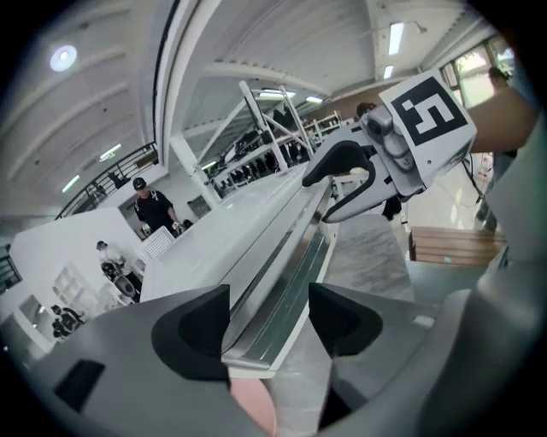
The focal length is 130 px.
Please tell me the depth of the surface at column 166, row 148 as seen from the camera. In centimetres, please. 222.6 centimetres.
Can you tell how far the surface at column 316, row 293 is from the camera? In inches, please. 3.0 inches.
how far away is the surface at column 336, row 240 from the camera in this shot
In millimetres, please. 378 millimetres.
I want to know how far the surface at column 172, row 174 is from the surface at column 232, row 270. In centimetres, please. 546.4 centimetres.
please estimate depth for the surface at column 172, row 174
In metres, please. 3.867 metres.
